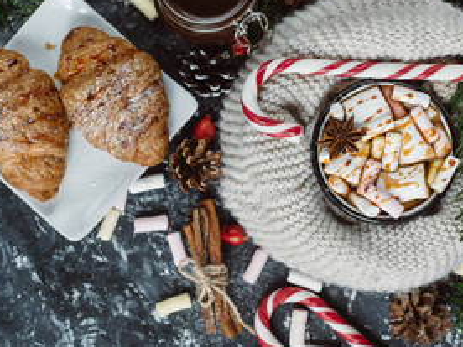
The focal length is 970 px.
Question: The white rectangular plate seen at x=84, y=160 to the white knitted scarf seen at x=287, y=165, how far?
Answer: 14 centimetres

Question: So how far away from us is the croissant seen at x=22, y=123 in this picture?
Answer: 62 centimetres

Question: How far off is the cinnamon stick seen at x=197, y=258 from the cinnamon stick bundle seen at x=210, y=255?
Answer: 1 centimetre

